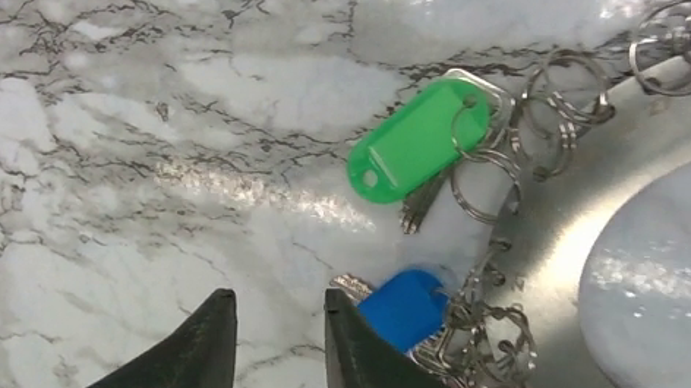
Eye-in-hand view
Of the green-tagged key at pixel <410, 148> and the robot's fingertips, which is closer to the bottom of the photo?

The robot's fingertips.

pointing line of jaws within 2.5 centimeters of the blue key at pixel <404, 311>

Nope.

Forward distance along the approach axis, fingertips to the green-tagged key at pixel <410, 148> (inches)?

1.9 inches.

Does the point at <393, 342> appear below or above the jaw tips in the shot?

Below.

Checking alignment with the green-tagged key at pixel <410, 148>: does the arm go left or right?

Right.

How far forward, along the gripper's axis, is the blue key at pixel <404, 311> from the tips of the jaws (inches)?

0.7 inches.

